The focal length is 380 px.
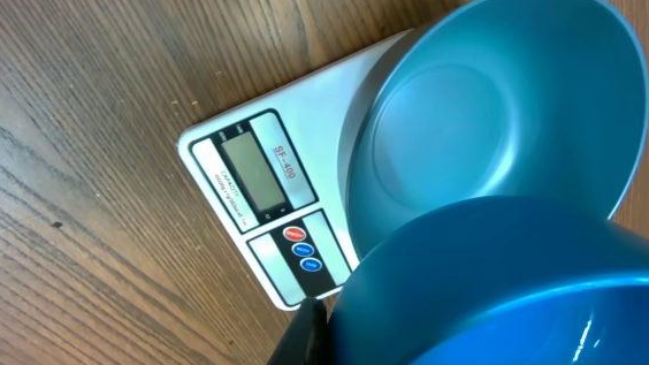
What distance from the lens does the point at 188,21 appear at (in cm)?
20.6

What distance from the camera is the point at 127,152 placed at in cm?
22.2

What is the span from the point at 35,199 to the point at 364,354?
23.1 cm

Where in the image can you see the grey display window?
(252, 176)

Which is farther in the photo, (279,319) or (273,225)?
(279,319)

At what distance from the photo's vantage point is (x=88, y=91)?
0.673 feet

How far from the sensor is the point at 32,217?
8.71 inches

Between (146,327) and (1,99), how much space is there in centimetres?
16.6

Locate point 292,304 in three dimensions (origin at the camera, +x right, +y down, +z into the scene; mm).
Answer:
(-23, 90, 277)

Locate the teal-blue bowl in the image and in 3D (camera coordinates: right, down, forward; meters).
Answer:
(475, 129), at (0.097, -0.034, 0.234)

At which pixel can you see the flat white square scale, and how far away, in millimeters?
(314, 106), 218 millimeters

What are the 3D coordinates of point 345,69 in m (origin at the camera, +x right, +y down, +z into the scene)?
(0.013, -0.065, 0.216)

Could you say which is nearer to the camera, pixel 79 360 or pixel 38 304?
pixel 38 304

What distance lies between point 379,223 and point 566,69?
0.438 ft

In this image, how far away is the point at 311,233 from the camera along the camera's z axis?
253 mm

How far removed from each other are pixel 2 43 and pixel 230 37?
10.8 centimetres

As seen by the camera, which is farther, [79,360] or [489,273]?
[79,360]

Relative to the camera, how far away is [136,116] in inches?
8.50

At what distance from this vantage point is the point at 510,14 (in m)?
0.171

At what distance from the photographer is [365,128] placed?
145 millimetres
